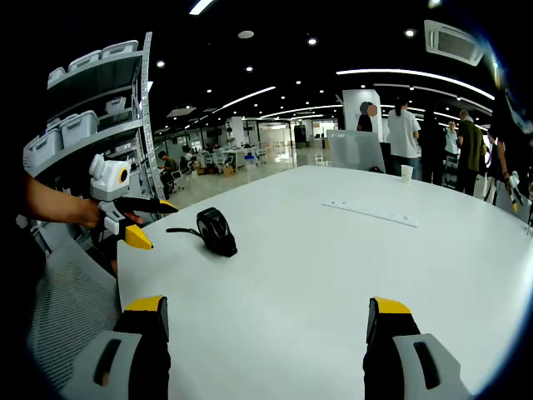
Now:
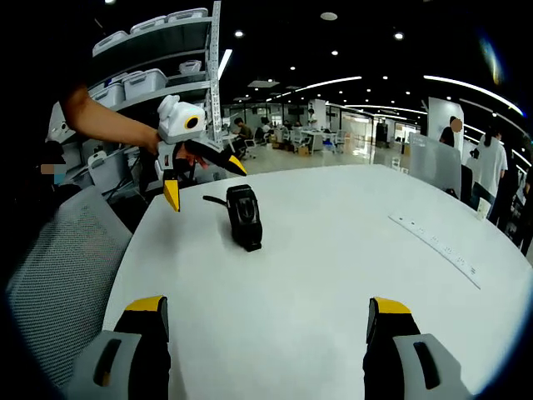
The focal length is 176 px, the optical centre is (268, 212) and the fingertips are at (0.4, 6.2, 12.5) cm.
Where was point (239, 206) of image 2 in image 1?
[214, 223]
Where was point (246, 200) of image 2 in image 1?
[219, 217]
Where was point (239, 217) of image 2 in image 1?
[215, 232]
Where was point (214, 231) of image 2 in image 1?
[193, 252]
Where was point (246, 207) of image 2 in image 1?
[220, 222]
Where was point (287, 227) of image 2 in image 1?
[249, 233]
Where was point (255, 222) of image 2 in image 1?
[227, 233]
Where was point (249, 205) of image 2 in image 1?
[221, 221]
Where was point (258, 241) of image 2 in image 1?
[235, 247]
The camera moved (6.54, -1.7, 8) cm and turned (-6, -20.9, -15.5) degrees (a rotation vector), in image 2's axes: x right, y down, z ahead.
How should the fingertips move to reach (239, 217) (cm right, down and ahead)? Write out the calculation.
In image 1: (215, 232)
Lens distortion: small
Without the rotation = (215, 232) rotated by (6, 20.9, 15.5) degrees = (279, 207)
Shift in x = 279 - 239 = 40 px
Pixels from centre = 279 - 268 = 11 px
Depth = (focal length · move right - pixels from centre · move ahead) / shift = (176 · 6.54 - 11 · 8) / 40 = (1151.04 - 88) / 40 = 1063.04 / 40 = 26.6 cm
Right of the camera = (x - centre x) · depth / focal length = (239 - 268) · 26.6 / 176 = -4.4 cm
Down from the camera = (y - centre y) · depth / focal length = (217 - 212) · 26.6 / 176 = 0.8 cm
Offset = (right, down, depth) - fingertips = (-4.4, 0.8, 26.6) - (0.4, 6.2, 12.5) = (-4.8, -5.4, 14.1) cm
Between the fingers? no
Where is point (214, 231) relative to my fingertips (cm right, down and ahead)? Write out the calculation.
In image 1: (193, 252)
Lens distortion: too large to triangulate
Depth by eye ≈ 33.0 cm
Right of the camera ≈ -10.6 cm
Down from the camera ≈ 3.7 cm
Offset = (right, down, depth) - fingertips = (-10.6, 3.7, 33.0) - (0.4, 6.2, 12.5) = (-11.0, -2.5, 20.5) cm
Between the fingers? no
